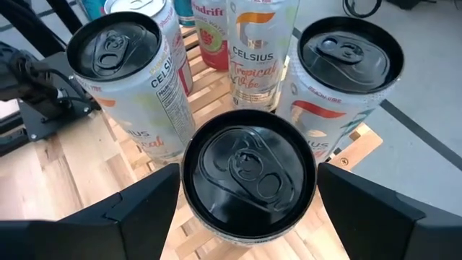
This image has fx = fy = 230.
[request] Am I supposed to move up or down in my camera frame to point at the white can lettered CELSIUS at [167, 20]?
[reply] Up
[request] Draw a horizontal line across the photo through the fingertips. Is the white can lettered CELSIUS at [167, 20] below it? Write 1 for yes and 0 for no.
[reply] 0
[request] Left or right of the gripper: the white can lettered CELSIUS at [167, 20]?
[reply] Left
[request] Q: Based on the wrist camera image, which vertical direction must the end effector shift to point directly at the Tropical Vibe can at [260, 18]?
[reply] Up
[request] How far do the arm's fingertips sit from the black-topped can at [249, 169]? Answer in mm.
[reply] 5mm
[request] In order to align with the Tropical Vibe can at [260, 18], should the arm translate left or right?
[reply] Right
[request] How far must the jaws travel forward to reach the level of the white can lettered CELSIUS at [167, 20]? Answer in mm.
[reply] 131mm
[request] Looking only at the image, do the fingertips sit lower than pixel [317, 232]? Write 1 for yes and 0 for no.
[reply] 0
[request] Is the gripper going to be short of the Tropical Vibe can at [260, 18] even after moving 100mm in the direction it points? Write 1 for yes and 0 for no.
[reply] 0
